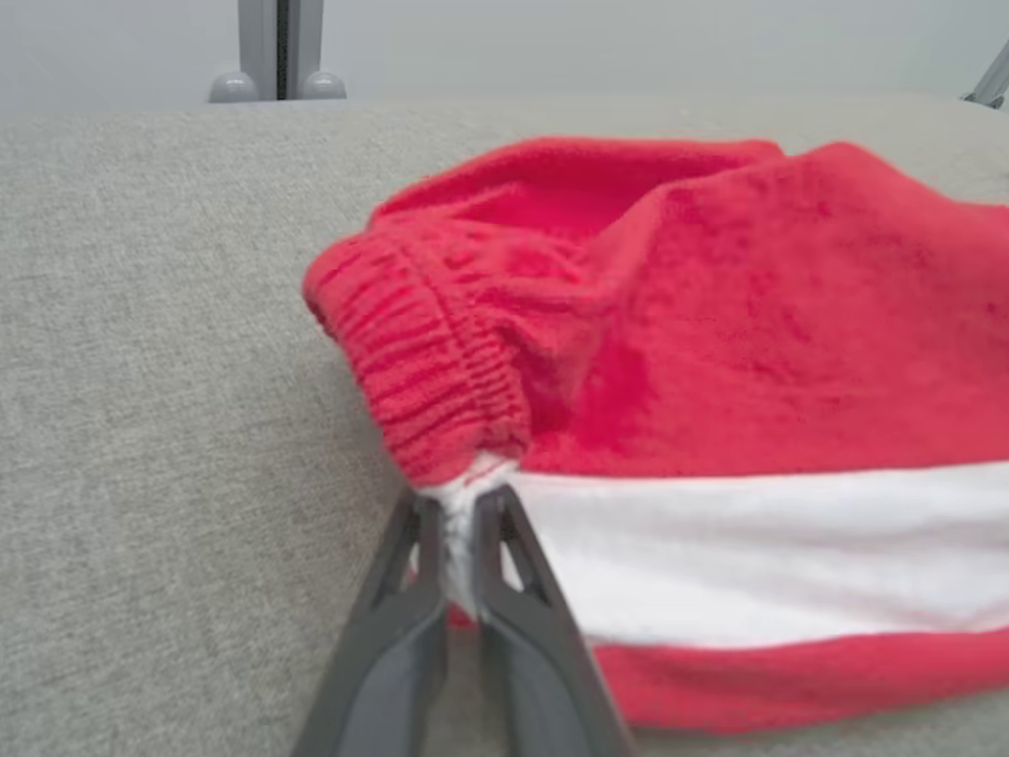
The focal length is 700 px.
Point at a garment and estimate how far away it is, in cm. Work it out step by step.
Location: (864, 408)
Edge pixels: (845, 144), (845, 716)
Size in pixels = 716 − 144 = 572 px
Physical size ≈ 11.1 cm
Distance from the camera = focal length × physical size ÷ size in pixels = 700 × 11.1 ÷ 572 = 13.6 cm
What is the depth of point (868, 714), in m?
0.136
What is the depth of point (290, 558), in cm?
13.3
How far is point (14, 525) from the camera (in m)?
0.128
